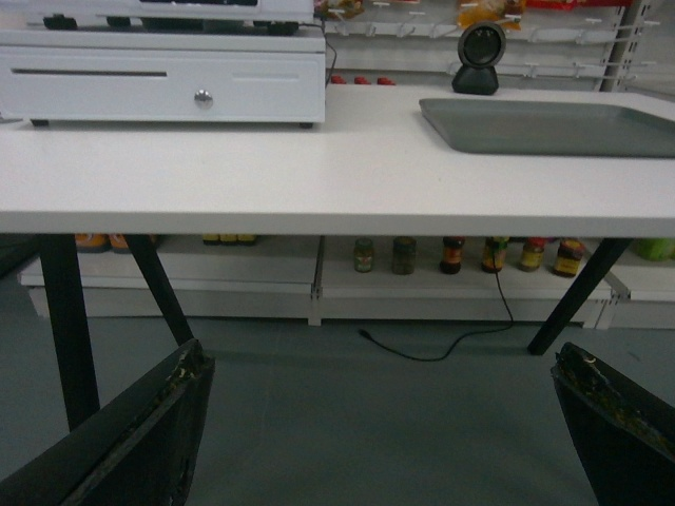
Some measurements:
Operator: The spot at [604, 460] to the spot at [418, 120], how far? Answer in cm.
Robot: 63.5 cm.
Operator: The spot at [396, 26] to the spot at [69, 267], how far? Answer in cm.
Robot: 113.1 cm.
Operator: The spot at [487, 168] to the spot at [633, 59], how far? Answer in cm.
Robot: 128.3 cm.
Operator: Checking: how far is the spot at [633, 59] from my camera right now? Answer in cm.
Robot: 134.1 cm.
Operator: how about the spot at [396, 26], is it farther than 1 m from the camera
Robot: Yes.
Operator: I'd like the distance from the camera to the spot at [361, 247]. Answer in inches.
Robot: 51.9 in.
